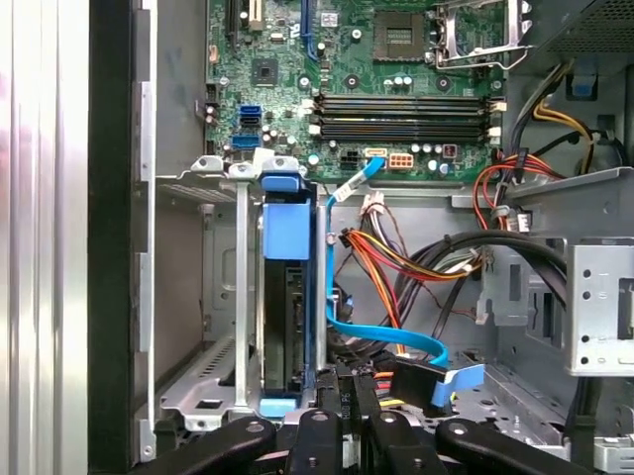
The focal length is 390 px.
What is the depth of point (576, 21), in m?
0.251
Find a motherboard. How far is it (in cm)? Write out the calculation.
Location: (333, 84)
Endpoints: (207, 91), (502, 91)
Span in pixels = 502 - 207 = 295 px
Actual span ≈ 24.4 cm
Depth = focal length * actual span / span in pixels = 390 * 24.4 / 295 = 32.3 cm
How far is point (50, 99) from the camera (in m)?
0.347
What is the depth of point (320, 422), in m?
0.110
